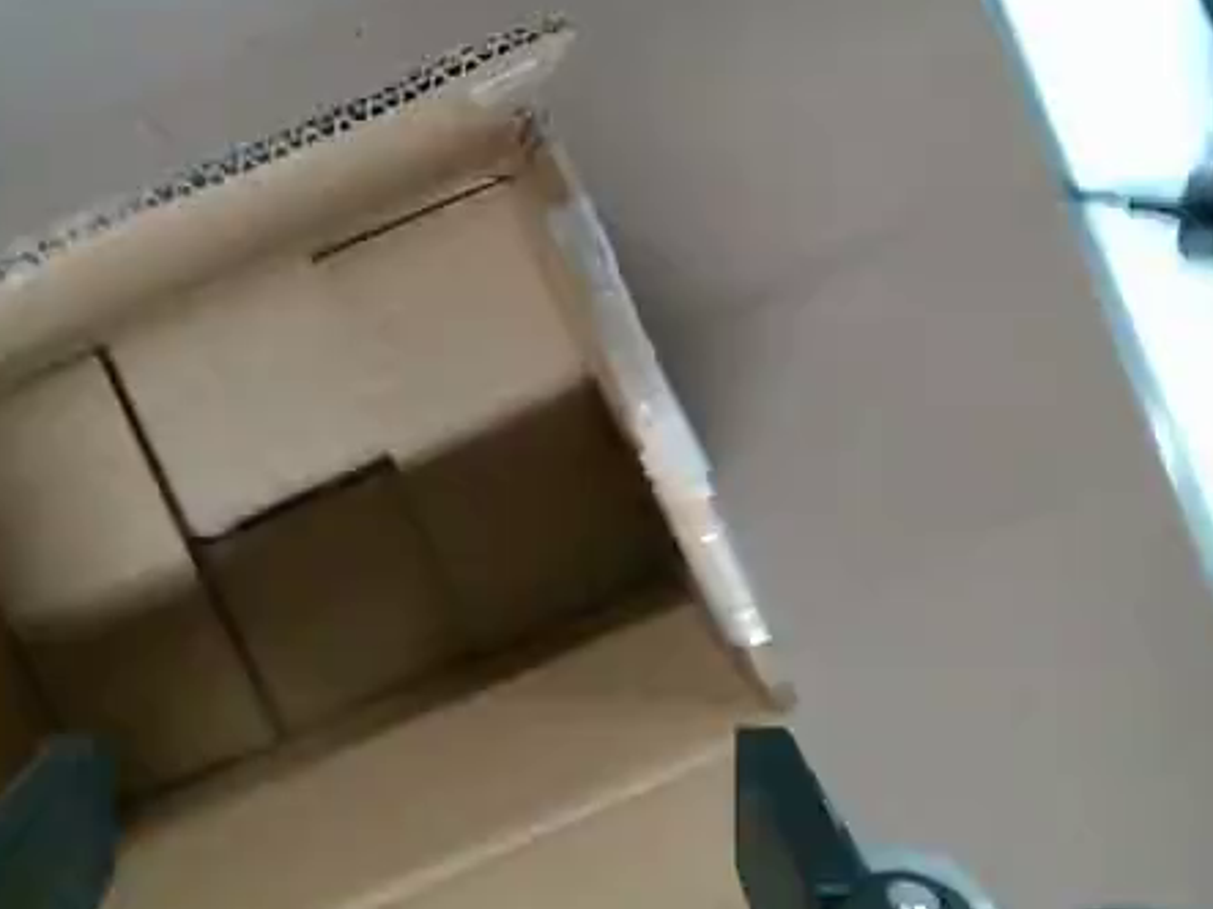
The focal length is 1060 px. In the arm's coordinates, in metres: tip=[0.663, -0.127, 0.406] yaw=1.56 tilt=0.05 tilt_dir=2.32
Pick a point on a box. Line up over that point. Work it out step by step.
Box: pixel (288, 477)
Going straight down, the gripper lands at: (447, 414)
Error right in the image ≈ -0.081 m
Error up in the image ≈ -0.032 m
Image right, in the arm's axes = (cos(yaw), sin(yaw)) = (cos(1.56), sin(1.56)) = (0.011, 1.000)
Image up, in the arm's axes = (-sin(yaw), cos(yaw)) = (-1.000, 0.011)
Move = error right × image right + error up × image up = -0.081 × (0.011, 1.000) + (-0.032) × (-1.000, 0.011) = (0.031, -0.081) m
New position = tip + move = (0.663, -0.127) + (0.031, -0.081) = (0.694, -0.208) m
Length of the move = √(0.031² + (-0.081)²) = 0.087 m
Lined up before moving (within 0.02 m)? 0.087 ≥ 0.02, so no
